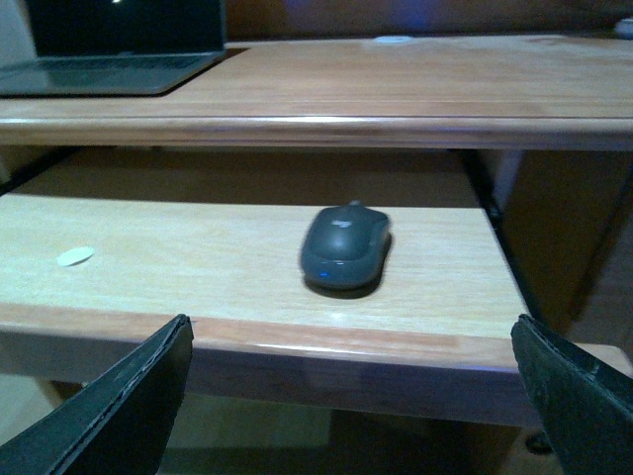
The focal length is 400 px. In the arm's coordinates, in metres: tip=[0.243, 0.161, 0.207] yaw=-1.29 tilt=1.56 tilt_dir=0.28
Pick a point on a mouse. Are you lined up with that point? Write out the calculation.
Mouse: at (345, 245)
Spot straight below the gripper: below the picture
Error right in the picture: about 0.006 m
Error up in the picture: about 0.146 m
Picture right, in the arm's axes = (cos(yaw), sin(yaw)) = (cos(-1.29), sin(-1.29)) = (0.277, -0.961)
Picture up, in the arm's axes = (-sin(yaw), cos(yaw)) = (0.961, 0.277)
Move = error right * picture right + error up * picture up = 0.006 * (0.277, -0.961) + 0.146 * (0.961, 0.277) = (0.142, 0.035) m
New position = tip + move = (0.243, 0.161) + (0.142, 0.035) = (0.385, 0.196) m
Length of the move = sqrt(0.142^2 + 0.035^2) = 0.146 m
Lined up (within 0.02 m)? 0.146 >= 0.02, so no
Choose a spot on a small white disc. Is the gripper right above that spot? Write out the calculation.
Small white disc: at (75, 256)
Spot straight below the gripper: below the picture
Error right in the picture: about -0.213 m
Error up in the picture: about 0.193 m
Picture right, in the arm's axes = (cos(yaw), sin(yaw)) = (cos(-1.29), sin(-1.29)) = (0.277, -0.961)
Picture up, in the arm's axes = (-sin(yaw), cos(yaw)) = (0.961, 0.277)
Move = error right * picture right + error up * picture up = -0.213 * (0.277, -0.961) + 0.193 * (0.961, 0.277) = (0.126, 0.258) m
New position = tip + move = (0.243, 0.161) + (0.126, 0.258) = (0.369, 0.419) m
Length of the move = sqrt(0.126^2 + 0.258^2) = 0.287 m
Lined up (within 0.02 m)? 0.287 >= 0.02, so no
